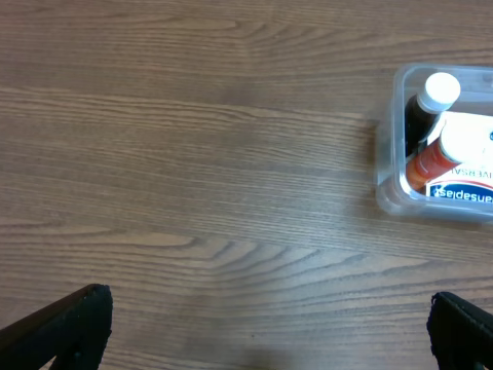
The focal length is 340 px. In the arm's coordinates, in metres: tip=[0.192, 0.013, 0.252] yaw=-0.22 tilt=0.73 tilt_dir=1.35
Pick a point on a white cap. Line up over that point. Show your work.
White cap: at (438, 96)
Spot straight below the gripper: (266, 287)
Error right in the image ≈ 0.140 m
Error up in the image ≈ 0.155 m
Image right, in the arm's axes = (cos(yaw), sin(yaw)) = (cos(-0.22), sin(-0.22)) = (0.976, -0.218)
Image up, in the arm's axes = (-sin(yaw), cos(yaw)) = (0.218, 0.976)
Move = error right × image right + error up × image up = 0.140 × (0.976, -0.218) + 0.155 × (0.218, 0.976) = (0.170, 0.121) m
Target = tip + move = (0.192, 0.013) + (0.170, 0.121) = (0.362, 0.134) m
Distance to move = √(0.170² + 0.121²) = 0.209 m
Lined up to begin with (within 0.02 m)? 0.209 ≥ 0.02, so no
